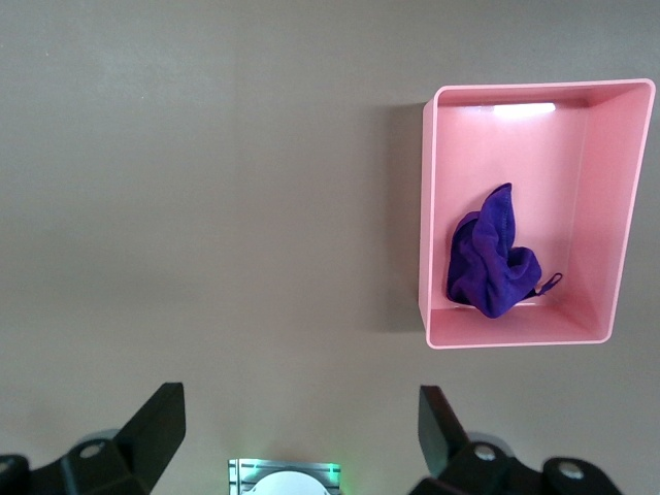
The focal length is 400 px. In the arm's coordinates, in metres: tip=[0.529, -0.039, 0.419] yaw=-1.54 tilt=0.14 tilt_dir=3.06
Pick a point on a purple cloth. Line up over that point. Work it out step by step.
Purple cloth: at (493, 273)
Where the gripper would land: (326, 217)
Error right in the picture ~ 0.215 m
Error up in the picture ~ -0.063 m
Picture right, in the arm's axes = (cos(yaw), sin(yaw)) = (cos(-1.54), sin(-1.54)) = (0.031, -1.000)
Picture up, in the arm's axes = (-sin(yaw), cos(yaw)) = (1.000, 0.031)
Move = error right * picture right + error up * picture up = 0.215 * (0.031, -1.000) + (-0.063) * (1.000, 0.031) = (-0.056, -0.217) m
New position = tip + move = (0.529, -0.039) + (-0.056, -0.217) = (0.473, -0.256) m
Length of the move = sqrt((-0.056)**2 + (-0.217)**2) = 0.224 m
Lined up before moving (within 0.02 m)? 0.224 >= 0.02, so no
